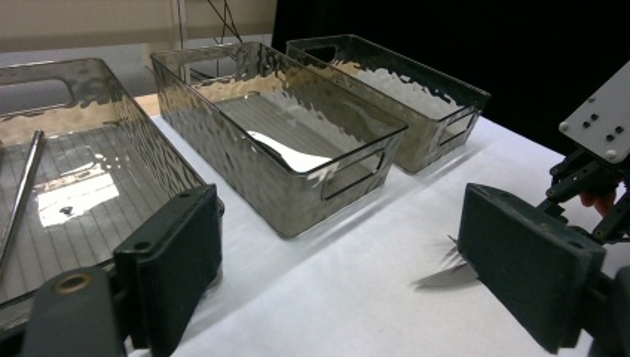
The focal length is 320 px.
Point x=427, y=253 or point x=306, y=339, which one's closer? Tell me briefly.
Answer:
Point x=306, y=339, it seems.
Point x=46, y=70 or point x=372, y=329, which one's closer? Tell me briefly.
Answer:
Point x=372, y=329, it seems.
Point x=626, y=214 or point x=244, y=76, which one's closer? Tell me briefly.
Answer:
Point x=626, y=214, it seems.
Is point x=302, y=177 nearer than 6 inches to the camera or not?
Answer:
No.
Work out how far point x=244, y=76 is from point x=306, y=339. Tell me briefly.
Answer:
14.5 inches
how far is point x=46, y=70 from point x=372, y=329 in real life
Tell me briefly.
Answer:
Roughly 14.5 inches.
